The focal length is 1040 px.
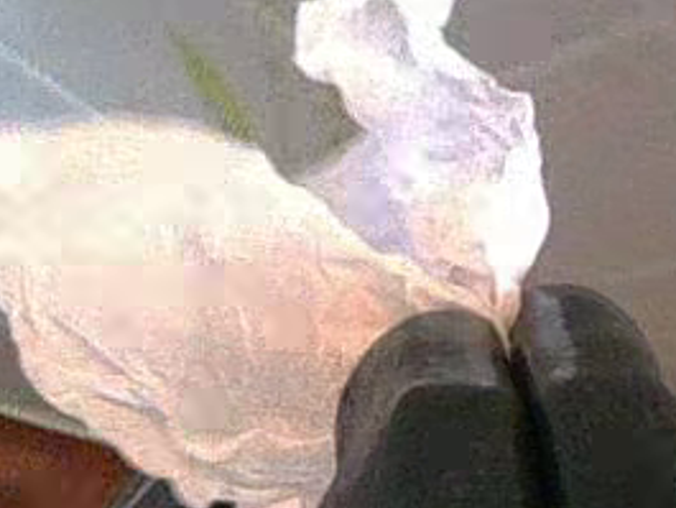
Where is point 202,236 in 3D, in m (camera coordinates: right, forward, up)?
(-0.016, 0.128, 0.002)

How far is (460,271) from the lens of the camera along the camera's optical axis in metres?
0.11

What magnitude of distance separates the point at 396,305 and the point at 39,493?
2.381ft

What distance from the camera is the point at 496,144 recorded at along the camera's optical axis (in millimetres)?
116

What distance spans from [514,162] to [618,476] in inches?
2.29

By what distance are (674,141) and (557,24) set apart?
0.198 feet

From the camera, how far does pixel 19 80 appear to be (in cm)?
40.3

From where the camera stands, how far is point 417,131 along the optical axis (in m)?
0.12

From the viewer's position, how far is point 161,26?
1.152ft

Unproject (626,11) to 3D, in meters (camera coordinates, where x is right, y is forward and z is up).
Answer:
(0.081, 0.284, 0.068)

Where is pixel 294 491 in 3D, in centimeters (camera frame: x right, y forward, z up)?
(-0.6, 13.2, -3.1)

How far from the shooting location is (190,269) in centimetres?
12.8

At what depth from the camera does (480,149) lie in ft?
0.38

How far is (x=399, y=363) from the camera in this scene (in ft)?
0.27

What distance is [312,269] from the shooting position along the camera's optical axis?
12.2 centimetres
